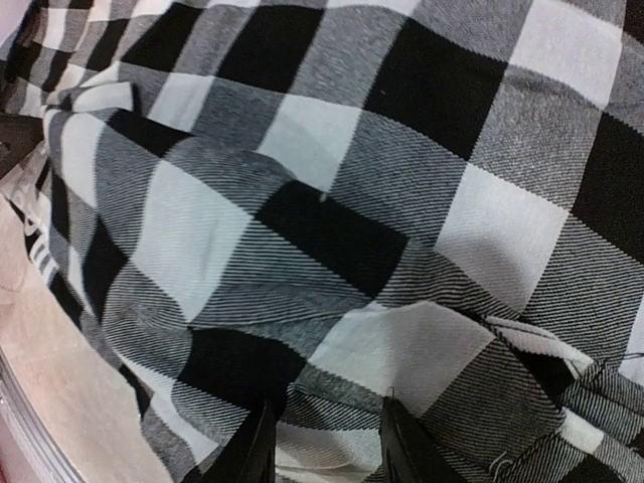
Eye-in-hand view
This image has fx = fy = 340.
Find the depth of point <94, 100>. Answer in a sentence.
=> Point <94, 100> sits 15.7 centimeters from the camera.
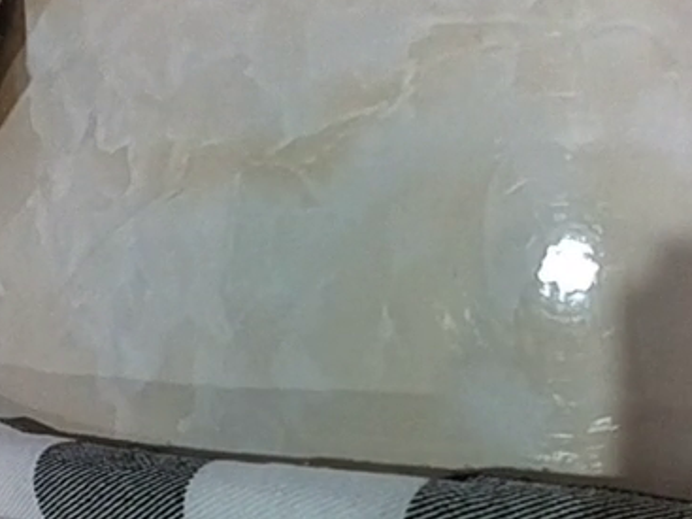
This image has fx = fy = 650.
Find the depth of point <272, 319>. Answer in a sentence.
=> Point <272, 319> sits 11.6 centimeters from the camera.
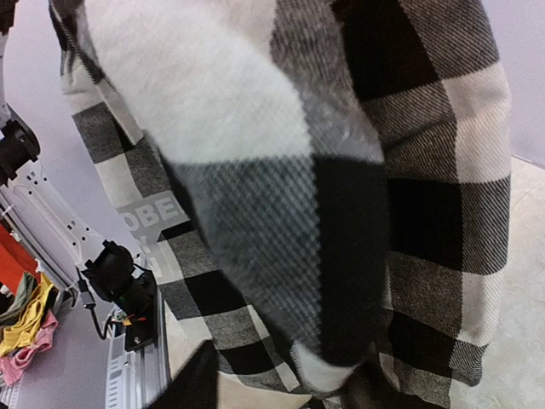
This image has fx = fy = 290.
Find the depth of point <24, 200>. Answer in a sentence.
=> Point <24, 200> sits 34.1 centimeters from the camera.
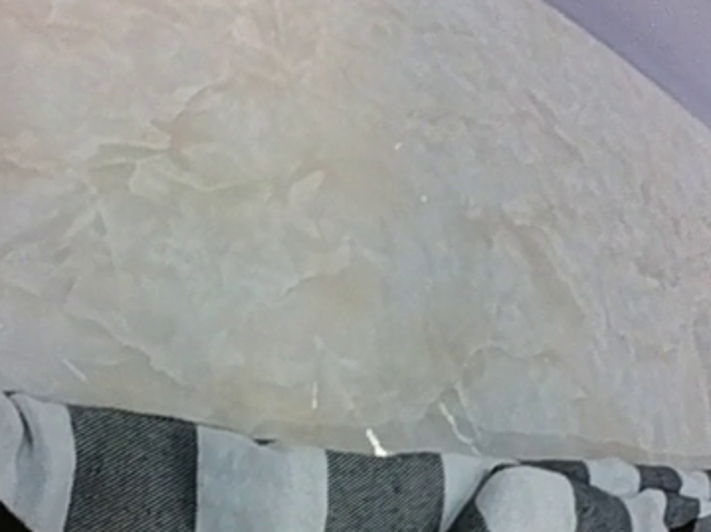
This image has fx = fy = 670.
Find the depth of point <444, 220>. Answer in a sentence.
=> Point <444, 220> sits 25.9 centimeters from the camera.
